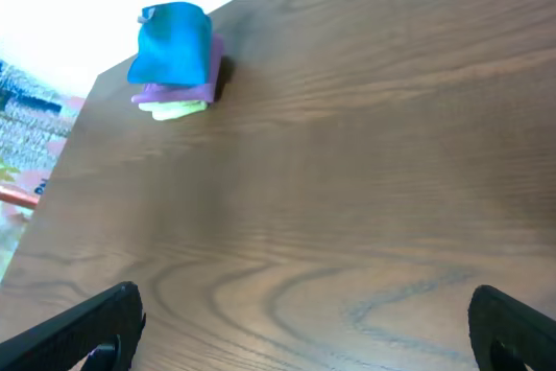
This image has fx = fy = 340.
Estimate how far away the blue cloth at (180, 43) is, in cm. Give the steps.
Actual size ≈ 11.2 cm
Endpoints: (139, 42), (211, 45)
Size in pixels = √((211 − 139)² + (45 − 42)²) = 72 px
Distance = focal length × actual size / size in pixels = 340 × 11.2 / 72 = 52.9 cm
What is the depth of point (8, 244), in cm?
99.7
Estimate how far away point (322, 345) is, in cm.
30.0
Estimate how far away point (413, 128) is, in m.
0.335
